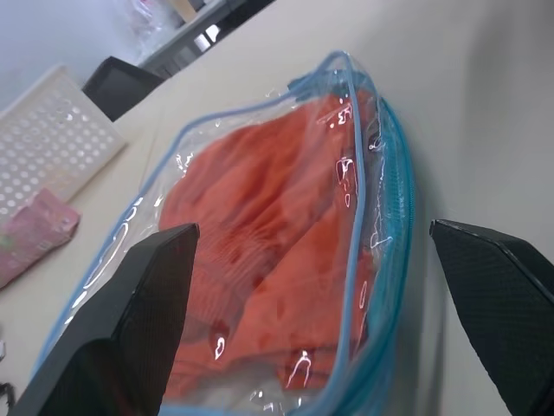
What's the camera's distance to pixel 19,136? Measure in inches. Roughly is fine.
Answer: About 21 in
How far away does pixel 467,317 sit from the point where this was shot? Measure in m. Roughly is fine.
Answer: About 0.08 m
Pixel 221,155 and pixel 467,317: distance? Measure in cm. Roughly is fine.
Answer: About 21 cm
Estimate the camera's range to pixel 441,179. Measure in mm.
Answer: About 176 mm
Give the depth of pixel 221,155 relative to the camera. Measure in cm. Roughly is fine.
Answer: About 26 cm
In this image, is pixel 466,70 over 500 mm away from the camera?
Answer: No
